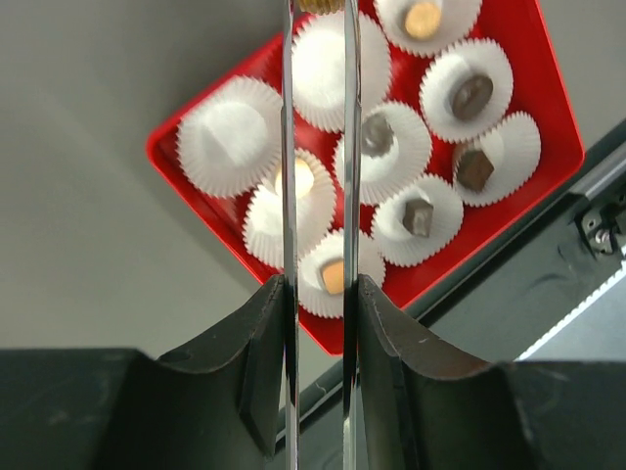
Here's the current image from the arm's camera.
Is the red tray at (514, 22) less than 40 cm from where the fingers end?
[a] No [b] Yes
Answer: [b]
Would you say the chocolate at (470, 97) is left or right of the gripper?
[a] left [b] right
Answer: [b]
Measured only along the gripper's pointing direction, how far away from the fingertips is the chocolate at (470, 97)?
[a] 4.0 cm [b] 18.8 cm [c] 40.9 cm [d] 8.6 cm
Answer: [b]
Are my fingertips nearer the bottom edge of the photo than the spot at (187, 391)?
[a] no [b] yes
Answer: [a]
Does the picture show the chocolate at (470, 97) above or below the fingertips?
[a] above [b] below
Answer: [a]
